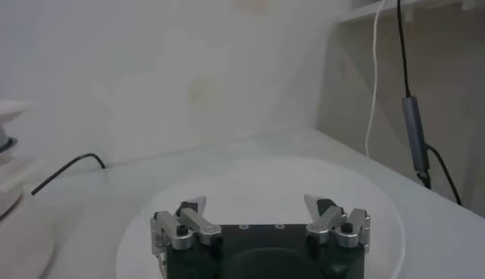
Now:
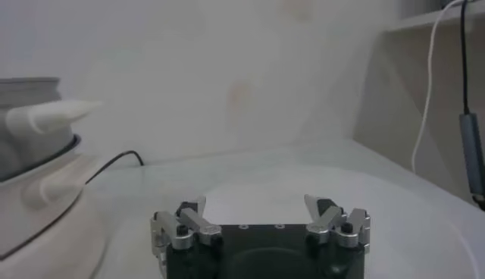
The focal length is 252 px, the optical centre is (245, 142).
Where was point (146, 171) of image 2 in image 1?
[108, 174]
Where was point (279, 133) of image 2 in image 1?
[242, 126]
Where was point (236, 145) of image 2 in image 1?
[200, 141]
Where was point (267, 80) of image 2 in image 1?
[227, 74]
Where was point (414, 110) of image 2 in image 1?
[369, 97]
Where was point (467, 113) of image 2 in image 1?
[408, 96]
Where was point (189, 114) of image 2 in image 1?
[148, 112]
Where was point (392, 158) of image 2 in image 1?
[353, 144]
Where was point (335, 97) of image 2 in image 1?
[295, 88]
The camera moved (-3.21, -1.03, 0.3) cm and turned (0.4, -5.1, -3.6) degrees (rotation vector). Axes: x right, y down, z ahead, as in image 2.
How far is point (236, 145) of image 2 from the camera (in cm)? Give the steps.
Same point in image 1: (200, 141)
Lens distortion: small
Without the rotation = (200, 141) rotated by (-0.4, 5.1, 3.6) degrees = (223, 141)
Shift in x = 223 - 236 = -13 px
Pixels from centre = 223 - 245 = -22 px
Depth = (focal length · move right - pixels from centre · move ahead) / shift = (252 · (-3.21) - (-22) · 0.3) / (-13) = (-808.92 - (-6.6)) / (-13) = -802.32 / (-13) = 61.7 cm
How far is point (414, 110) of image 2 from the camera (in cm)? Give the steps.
Same point in image 1: (369, 97)
Lens distortion: small
Without the rotation = (369, 97) rotated by (-0.4, 5.1, 3.6) degrees = (401, 106)
Shift in x = 401 - 414 = -13 px
Pixels from centre = 401 - 245 = 156 px
Depth = (focal length · move right - pixels from centre · move ahead) / shift = (252 · (-3.21) - 156 · 0.3) / (-13) = (-808.92 - 46.8) / (-13) = -855.72 / (-13) = 65.8 cm
